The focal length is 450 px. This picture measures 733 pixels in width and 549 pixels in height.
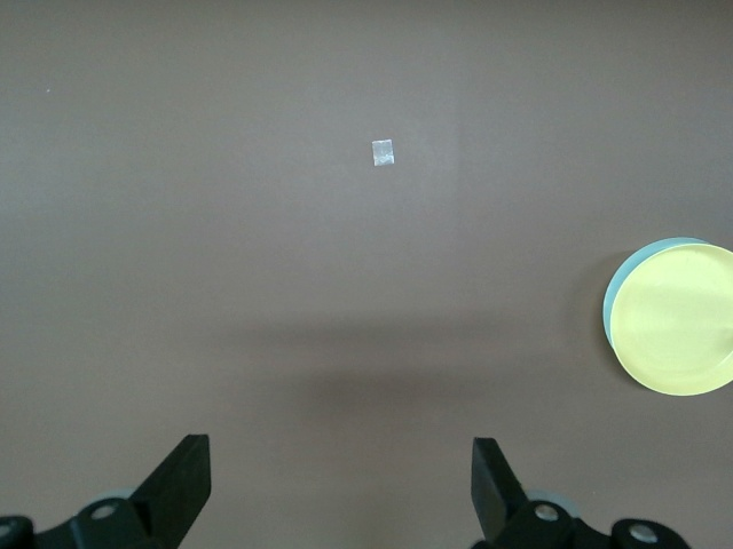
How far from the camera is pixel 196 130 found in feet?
1.783

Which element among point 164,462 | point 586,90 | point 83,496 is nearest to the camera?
point 164,462

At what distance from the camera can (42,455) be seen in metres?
0.601

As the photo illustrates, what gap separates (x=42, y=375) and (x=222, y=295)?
0.891 ft

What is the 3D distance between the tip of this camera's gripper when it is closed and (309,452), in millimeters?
464

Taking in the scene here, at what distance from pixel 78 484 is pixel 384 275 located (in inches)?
20.09

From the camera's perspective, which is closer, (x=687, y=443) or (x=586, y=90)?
(x=586, y=90)

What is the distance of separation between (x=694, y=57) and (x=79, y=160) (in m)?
0.755

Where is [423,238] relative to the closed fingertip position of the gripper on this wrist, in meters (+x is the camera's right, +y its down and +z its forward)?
(0.076, -0.113, 0.388)

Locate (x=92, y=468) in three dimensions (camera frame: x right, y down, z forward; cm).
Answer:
(-38.0, 25.9, 60.2)

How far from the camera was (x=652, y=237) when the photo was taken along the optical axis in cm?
54.6

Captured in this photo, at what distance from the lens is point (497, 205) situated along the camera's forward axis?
1.790ft

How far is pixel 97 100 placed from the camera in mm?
542

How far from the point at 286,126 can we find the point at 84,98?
253 millimetres

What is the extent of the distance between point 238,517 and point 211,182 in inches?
17.79

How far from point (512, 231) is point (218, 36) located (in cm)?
42.9

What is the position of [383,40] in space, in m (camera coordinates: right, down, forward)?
(0.015, -0.285, 0.525)

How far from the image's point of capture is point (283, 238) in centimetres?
55.7

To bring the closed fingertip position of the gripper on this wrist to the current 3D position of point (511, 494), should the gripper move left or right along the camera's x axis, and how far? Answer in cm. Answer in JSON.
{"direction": "right", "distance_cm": 4.7}

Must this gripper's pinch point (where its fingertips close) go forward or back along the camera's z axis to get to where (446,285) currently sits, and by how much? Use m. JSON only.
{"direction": "forward", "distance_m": 0.395}

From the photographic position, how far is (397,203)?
54.8 centimetres

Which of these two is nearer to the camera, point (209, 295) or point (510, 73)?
point (510, 73)

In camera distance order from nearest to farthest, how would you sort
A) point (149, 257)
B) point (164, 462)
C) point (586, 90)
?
point (164, 462) < point (586, 90) < point (149, 257)

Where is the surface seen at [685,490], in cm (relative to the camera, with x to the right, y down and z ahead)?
(41.8, 28.0, 58.4)

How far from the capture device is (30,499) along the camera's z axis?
609 mm

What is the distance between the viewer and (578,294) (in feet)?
1.827
